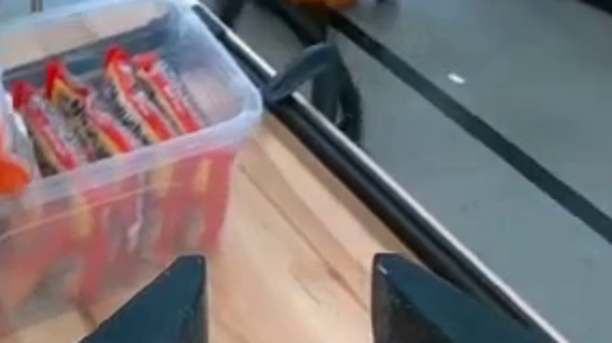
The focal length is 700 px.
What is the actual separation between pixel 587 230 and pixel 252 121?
1474 mm

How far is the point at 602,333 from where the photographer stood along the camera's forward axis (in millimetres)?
1536

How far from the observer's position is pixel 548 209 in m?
1.788

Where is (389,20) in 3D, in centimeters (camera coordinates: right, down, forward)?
(27.3, -50.8, 237.2)

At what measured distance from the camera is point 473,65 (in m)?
2.211

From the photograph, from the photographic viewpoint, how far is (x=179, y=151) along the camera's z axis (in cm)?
44.2

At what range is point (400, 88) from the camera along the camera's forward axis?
82.57 inches

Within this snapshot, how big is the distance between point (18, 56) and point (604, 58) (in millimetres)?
2121

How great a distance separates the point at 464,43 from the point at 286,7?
590mm

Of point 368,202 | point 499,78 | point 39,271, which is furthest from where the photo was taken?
point 499,78

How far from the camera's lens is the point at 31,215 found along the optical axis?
1.362 feet

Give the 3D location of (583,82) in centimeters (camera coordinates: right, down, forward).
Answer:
(82.2, -26.9, 218.1)

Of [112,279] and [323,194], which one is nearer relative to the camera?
[112,279]

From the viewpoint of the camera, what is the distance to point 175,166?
459mm

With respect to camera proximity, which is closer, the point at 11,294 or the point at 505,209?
the point at 11,294

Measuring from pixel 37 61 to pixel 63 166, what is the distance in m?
0.114

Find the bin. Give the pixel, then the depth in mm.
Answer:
(97, 217), 452 mm

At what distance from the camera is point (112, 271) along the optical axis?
1.649 feet
